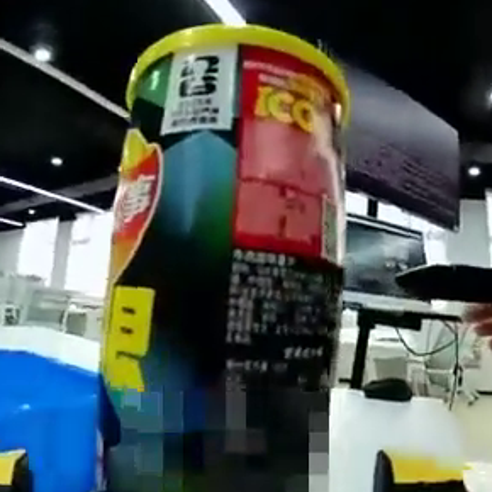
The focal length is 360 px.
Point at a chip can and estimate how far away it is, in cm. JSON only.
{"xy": [218, 365], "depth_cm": 7.2}
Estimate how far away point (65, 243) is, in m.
5.67
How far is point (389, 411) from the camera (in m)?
0.46
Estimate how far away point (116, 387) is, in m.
0.08
